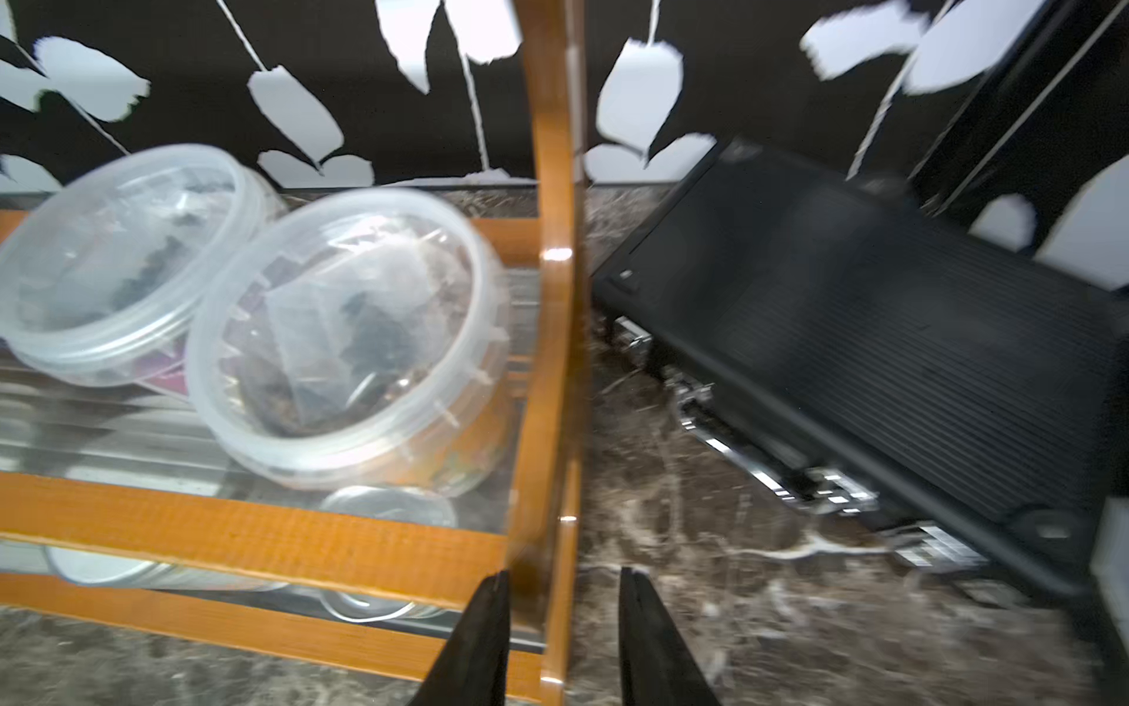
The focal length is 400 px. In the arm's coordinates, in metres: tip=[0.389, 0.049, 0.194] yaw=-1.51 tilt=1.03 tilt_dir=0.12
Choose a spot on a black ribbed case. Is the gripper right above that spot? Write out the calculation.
Black ribbed case: at (886, 342)
Spot straight below the gripper: (587, 613)
Error right in the image ≈ 0.189 m
Error up in the image ≈ 0.133 m
Image right, in the arm's axes = (cos(yaw), sin(yaw)) = (cos(-1.51), sin(-1.51)) = (0.061, -0.998)
Image up, in the arm's axes = (-sin(yaw), cos(yaw)) = (0.998, 0.061)
Move = error right · image right + error up · image up = 0.189 · (0.061, -0.998) + 0.133 · (0.998, 0.061) = (0.144, -0.181) m
New position = tip + move = (0.389, 0.049) + (0.144, -0.181) = (0.533, -0.132) m
Distance to move = √(0.144² + (-0.181)²) = 0.231 m
Lined up (within 0.02 m)? 0.231 ≥ 0.02, so no
